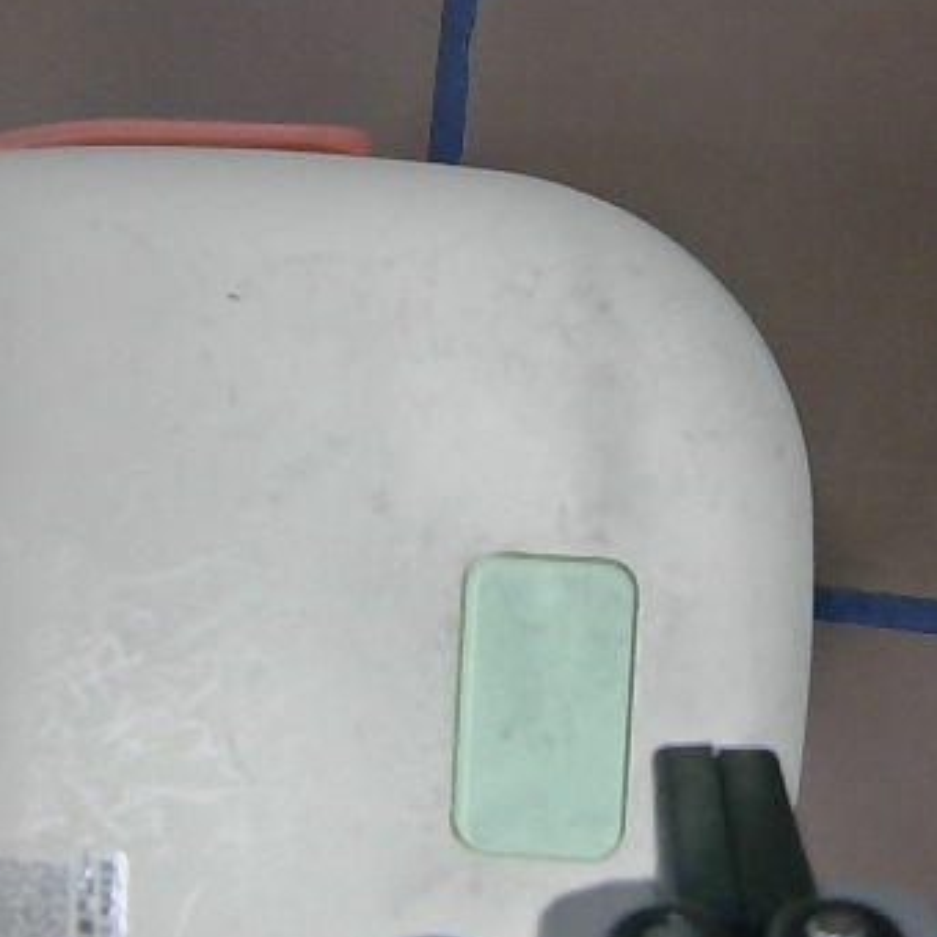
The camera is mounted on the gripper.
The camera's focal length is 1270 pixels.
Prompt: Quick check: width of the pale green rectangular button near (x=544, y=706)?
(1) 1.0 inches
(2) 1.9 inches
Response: (1) 1.0 inches

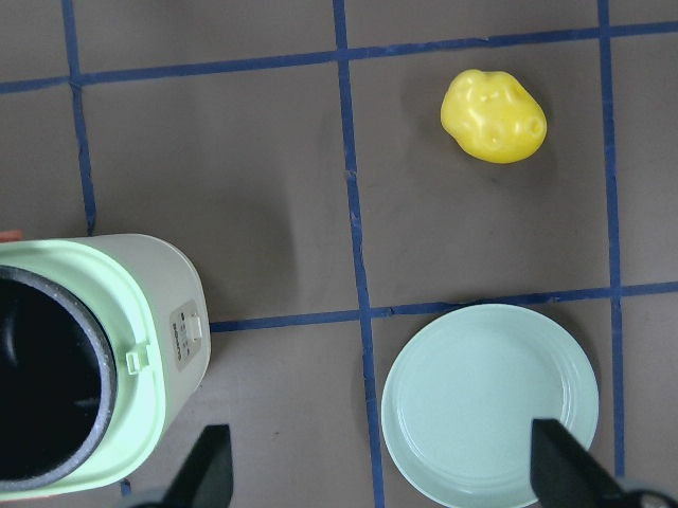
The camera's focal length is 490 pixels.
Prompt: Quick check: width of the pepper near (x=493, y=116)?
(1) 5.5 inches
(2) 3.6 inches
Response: (2) 3.6 inches

